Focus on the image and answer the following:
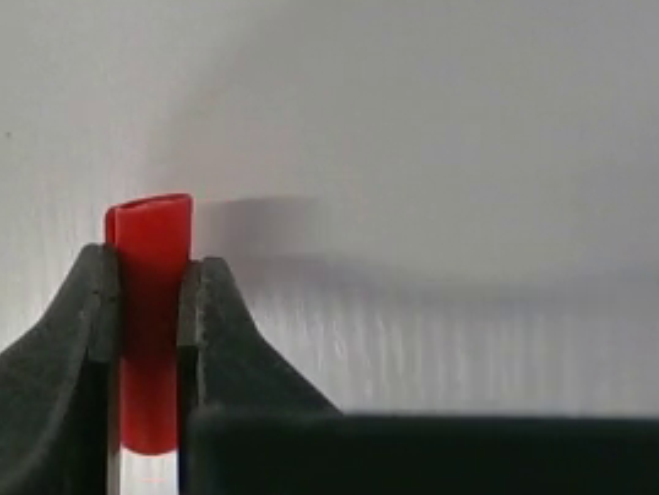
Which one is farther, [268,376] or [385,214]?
[385,214]

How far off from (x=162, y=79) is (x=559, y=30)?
0.066 m

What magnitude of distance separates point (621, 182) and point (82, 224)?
0.093 m

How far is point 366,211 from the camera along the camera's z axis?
0.557 feet

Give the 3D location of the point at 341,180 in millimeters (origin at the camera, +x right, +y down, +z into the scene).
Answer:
(2, -12, 168)

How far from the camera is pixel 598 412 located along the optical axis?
7.15 inches

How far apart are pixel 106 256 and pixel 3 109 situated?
0.045 m

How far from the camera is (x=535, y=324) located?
17.6 centimetres

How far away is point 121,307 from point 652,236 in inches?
3.62

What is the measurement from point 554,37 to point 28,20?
8.8 cm

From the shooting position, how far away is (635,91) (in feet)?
0.534

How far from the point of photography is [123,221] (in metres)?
0.139

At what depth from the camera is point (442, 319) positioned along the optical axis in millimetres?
176

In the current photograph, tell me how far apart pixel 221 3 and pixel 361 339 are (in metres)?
0.065

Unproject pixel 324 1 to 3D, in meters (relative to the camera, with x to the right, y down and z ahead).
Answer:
(-0.001, -0.041, 0.158)

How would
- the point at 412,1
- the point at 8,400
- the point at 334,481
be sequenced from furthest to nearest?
the point at 412,1
the point at 8,400
the point at 334,481

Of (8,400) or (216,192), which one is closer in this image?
(8,400)

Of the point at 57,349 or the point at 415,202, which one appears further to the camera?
the point at 415,202

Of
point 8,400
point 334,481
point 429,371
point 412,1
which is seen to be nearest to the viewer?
point 334,481

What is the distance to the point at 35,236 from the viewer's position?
6.77 inches

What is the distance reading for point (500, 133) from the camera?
0.165 metres

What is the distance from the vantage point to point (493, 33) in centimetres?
16.0

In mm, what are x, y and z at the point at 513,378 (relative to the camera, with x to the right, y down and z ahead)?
(32, 23, 180)
